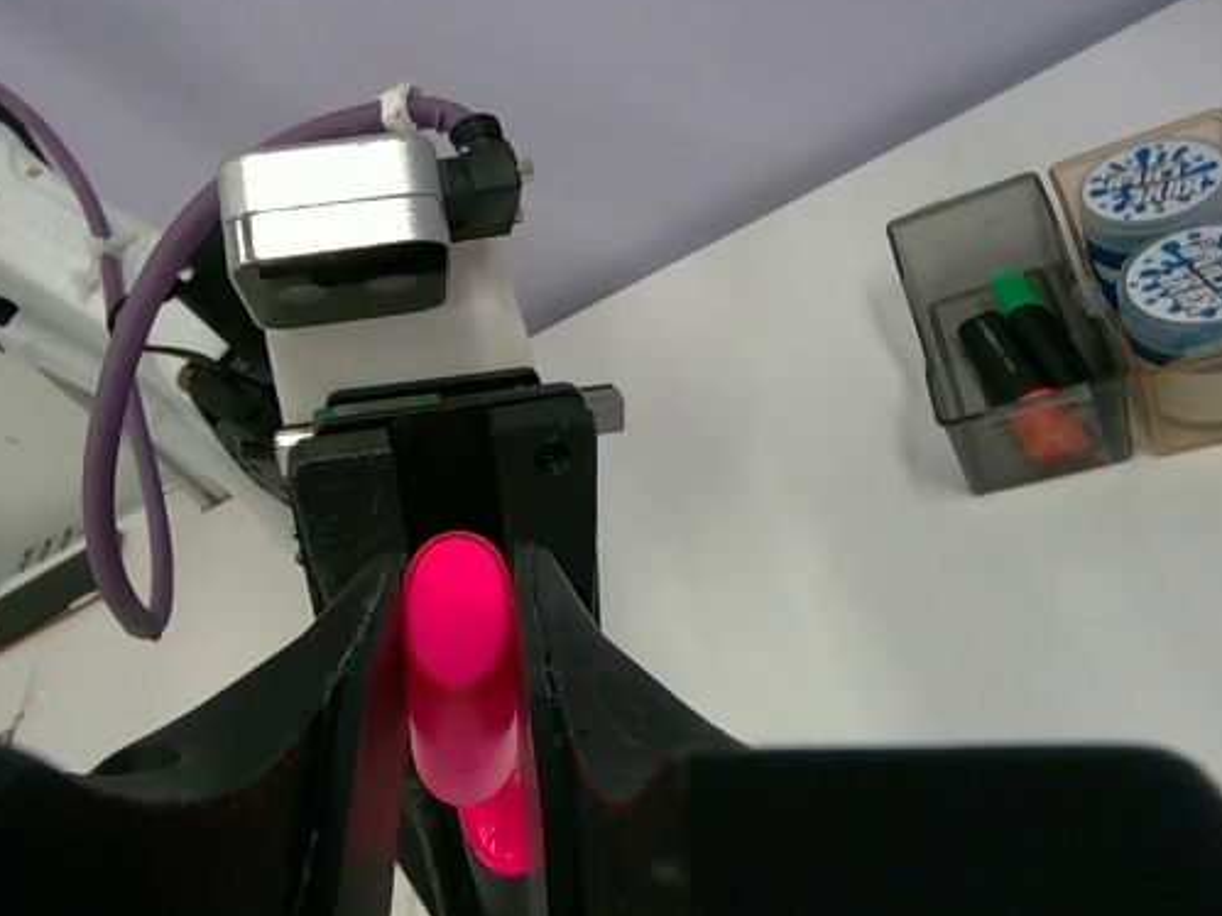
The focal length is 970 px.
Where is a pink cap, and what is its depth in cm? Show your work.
Location: (459, 608)
Endpoints: (455, 535), (468, 804)
Apparent size = √((468 - 455)² + (804 - 535)²) = 269 px
Physical size ≈ 3.8 cm
Distance from the camera = focal length × physical size / apparent size = 970 × 3.8 / 269 = 13.7 cm
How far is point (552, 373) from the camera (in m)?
0.735
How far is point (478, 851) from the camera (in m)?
0.165
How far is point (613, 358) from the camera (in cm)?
70.6
